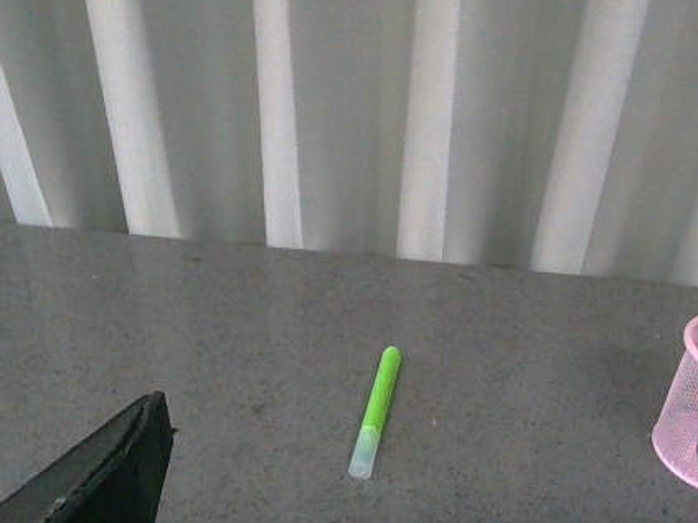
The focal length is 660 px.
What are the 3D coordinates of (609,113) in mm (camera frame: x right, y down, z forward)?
(236, -134, 591)

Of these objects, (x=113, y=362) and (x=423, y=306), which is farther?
(x=423, y=306)

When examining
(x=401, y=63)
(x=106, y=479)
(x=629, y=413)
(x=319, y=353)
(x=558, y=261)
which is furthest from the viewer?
(x=558, y=261)

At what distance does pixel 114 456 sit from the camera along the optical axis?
82 millimetres

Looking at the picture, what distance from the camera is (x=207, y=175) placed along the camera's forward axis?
729 mm

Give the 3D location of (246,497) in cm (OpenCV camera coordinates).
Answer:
(-6.6, 15.3, 42.3)

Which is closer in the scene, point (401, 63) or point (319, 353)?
point (319, 353)

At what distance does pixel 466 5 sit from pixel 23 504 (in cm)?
56.3

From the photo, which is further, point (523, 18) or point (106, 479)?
point (523, 18)

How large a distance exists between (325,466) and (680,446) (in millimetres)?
247

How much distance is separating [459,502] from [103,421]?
0.859ft

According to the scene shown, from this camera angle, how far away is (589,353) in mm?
569

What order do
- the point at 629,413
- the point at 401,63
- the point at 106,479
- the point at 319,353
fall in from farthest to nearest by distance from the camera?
the point at 401,63 > the point at 319,353 > the point at 629,413 > the point at 106,479

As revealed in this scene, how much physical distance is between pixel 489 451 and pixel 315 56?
38.2 centimetres

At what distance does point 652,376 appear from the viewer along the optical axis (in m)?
0.543

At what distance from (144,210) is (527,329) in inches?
16.77

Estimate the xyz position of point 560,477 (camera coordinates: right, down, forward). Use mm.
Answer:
(145, 149, 442)

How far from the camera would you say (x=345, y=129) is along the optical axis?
67.1cm

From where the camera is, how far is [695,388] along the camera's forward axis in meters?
0.424

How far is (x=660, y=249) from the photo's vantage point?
699 millimetres

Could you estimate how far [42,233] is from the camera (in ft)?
2.416

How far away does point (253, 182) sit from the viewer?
28.21 inches

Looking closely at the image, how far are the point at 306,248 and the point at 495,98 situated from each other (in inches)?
9.92
